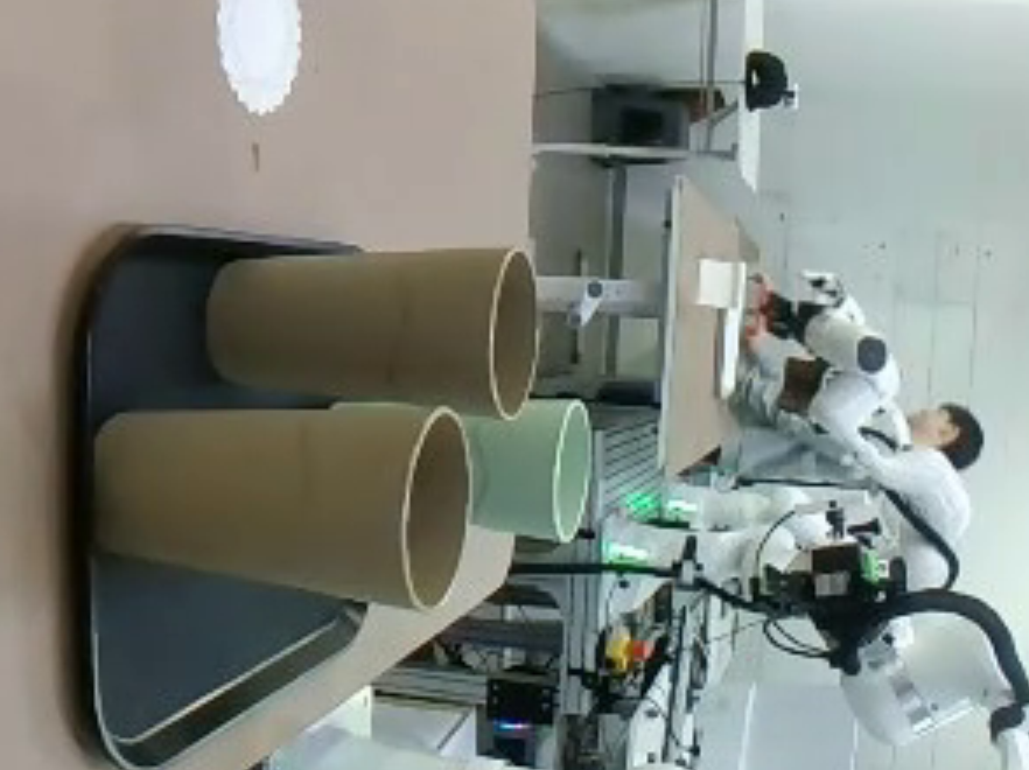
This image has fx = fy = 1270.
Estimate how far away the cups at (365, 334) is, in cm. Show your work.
Physical span ≈ 17.0 cm
Edge pixels: (208, 334), (537, 334)
Span in the image = 537 - 208 = 329 px
Depth = focal length · physical span / span in the image = 1270 · 17.0 / 329 = 65.6 cm
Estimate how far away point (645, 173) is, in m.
5.231
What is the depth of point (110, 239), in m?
0.546
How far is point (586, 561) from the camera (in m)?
2.461
